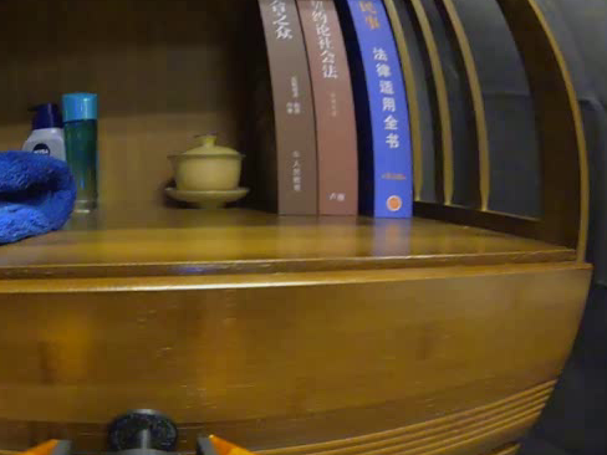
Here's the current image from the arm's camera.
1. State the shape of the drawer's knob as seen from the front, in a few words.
Round, like a disc
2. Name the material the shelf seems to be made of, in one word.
Wood
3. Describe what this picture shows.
A glossy piece of furniture has books, a lidded cup on a saucer, two bottles and a blue cloth on its shelf, with a drawer below.
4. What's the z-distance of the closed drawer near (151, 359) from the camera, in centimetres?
12.7 centimeters.
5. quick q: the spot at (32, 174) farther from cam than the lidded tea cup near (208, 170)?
No.
